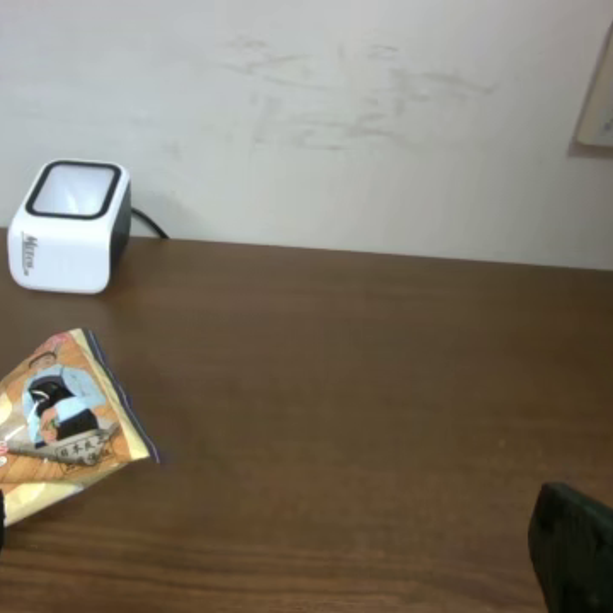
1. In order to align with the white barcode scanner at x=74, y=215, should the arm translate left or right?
Left.
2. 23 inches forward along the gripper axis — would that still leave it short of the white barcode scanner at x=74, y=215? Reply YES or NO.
NO.
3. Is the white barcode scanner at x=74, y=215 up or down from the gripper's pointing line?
Down.
